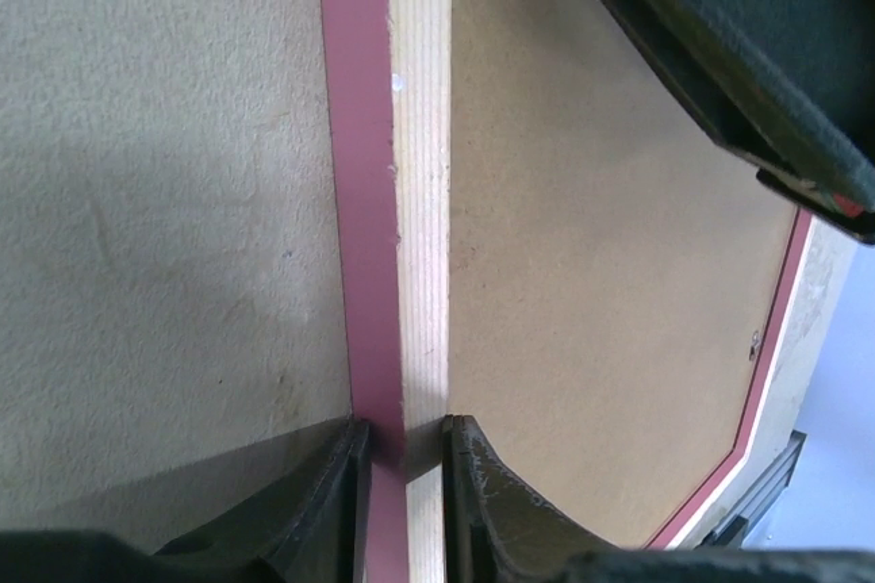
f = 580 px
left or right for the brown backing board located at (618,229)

right

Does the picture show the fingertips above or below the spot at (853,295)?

below

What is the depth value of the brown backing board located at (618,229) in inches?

8.6 in

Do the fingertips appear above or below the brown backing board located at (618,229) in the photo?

below

